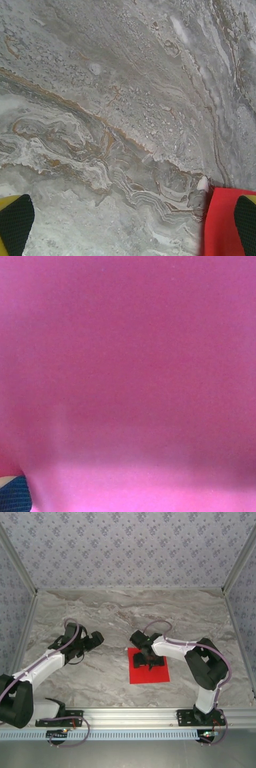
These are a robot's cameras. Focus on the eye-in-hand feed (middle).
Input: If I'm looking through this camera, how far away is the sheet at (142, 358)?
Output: 0.075 m.
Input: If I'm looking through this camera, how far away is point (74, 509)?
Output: 0.095 m.
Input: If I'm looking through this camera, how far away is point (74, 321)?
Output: 0.073 m.
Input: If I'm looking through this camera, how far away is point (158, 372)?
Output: 0.077 m.
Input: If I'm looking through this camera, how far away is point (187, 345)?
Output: 0.074 m.
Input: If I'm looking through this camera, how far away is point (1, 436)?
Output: 0.086 m.
